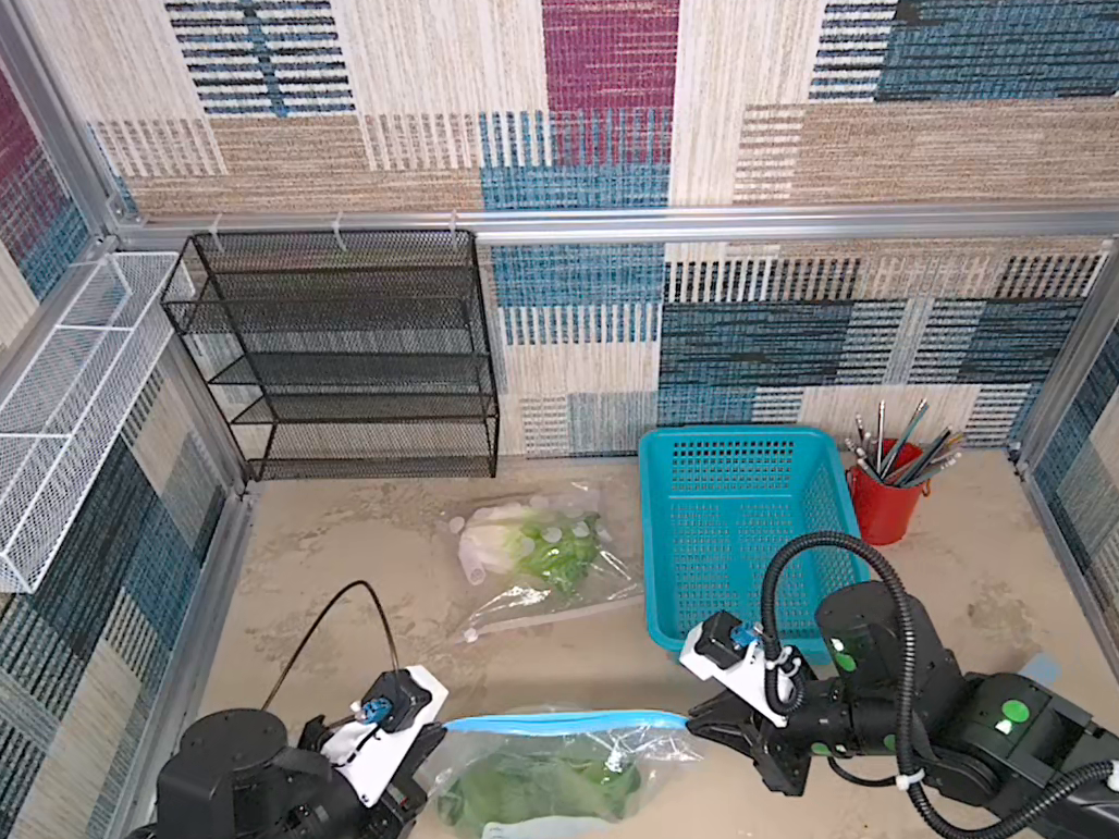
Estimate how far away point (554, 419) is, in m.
1.22
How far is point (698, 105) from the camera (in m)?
0.87
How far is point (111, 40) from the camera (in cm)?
80.7
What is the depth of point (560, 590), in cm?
102.2
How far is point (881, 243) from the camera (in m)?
1.01
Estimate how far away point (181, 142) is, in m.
0.89
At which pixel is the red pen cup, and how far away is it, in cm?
(888, 505), 109.4 cm
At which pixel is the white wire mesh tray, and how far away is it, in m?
(5, 516), 0.718 m
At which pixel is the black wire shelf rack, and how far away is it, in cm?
(382, 334), 110.0 cm
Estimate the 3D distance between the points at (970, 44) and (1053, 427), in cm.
57.7
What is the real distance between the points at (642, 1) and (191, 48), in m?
0.44
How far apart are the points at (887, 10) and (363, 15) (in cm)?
50.5
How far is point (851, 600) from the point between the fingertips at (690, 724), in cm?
20.2
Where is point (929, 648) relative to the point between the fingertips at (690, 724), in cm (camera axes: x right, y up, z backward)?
13.8, 8.6, 16.4
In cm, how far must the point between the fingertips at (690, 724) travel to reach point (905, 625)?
23.7
